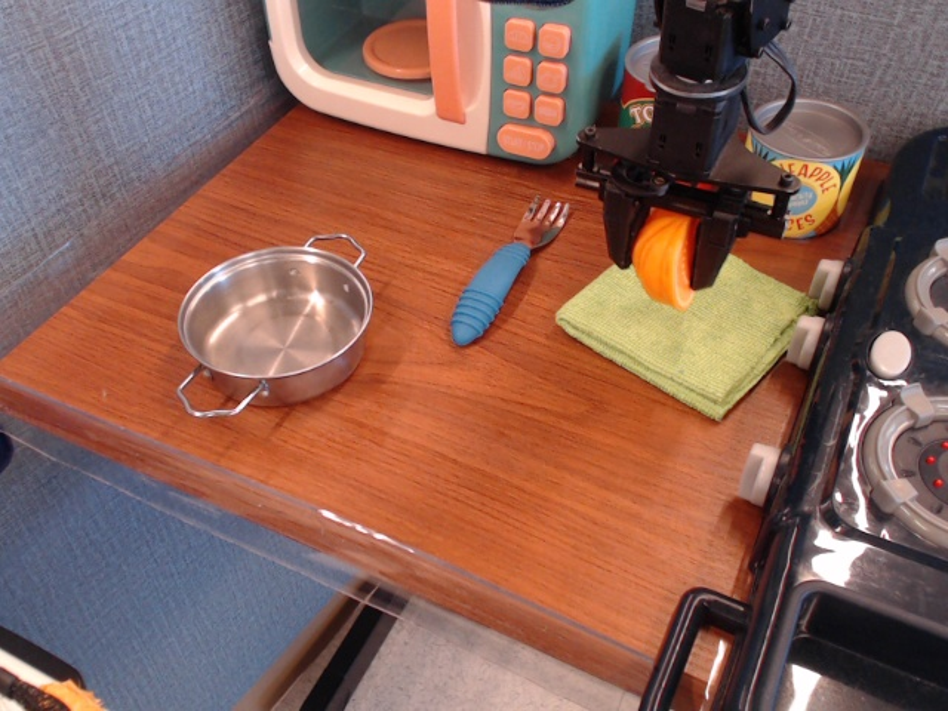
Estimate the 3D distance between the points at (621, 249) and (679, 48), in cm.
11.0
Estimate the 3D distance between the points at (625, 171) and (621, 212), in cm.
2.0
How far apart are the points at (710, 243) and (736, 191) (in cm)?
2.6
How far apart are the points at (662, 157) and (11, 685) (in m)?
0.326
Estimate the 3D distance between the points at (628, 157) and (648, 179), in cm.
2.1
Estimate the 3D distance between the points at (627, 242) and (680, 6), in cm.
12.3
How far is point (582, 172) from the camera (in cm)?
44.3
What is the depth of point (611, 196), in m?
0.432
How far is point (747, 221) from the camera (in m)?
0.415
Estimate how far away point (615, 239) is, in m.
0.449
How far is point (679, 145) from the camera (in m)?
0.399
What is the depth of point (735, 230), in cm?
41.1
